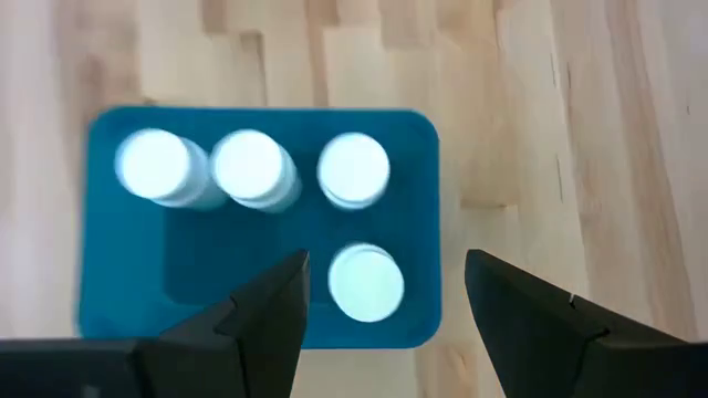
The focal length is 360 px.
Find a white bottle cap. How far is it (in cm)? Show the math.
Location: (365, 281)
Opposite edges: (334, 298), (398, 266)
Size in the image = sqrt((398 - 334)**2 + (298 - 266)**2) = 72 px
True size ~ 3.5 cm
Depth = focal length * true size / size in the image = 360 * 3.5 / 72 = 17.5 cm
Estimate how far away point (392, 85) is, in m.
0.264
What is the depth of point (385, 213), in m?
0.254
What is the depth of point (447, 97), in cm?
26.6
